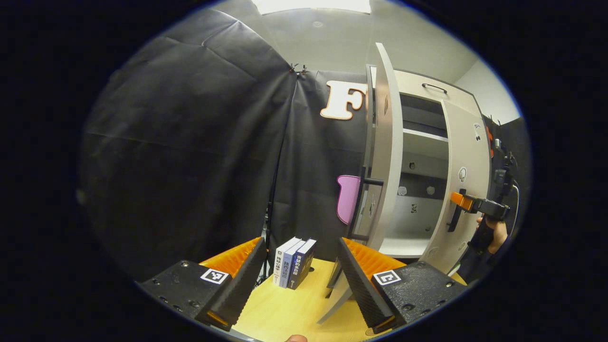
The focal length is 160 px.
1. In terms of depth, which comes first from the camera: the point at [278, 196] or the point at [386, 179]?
The point at [386, 179]
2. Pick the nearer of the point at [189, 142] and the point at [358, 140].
The point at [189, 142]
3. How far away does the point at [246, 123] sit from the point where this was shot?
Roughly 46.3 centimetres
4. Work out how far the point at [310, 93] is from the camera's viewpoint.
Roughly 70.9 centimetres
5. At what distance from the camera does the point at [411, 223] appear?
Roughly 53.4 centimetres
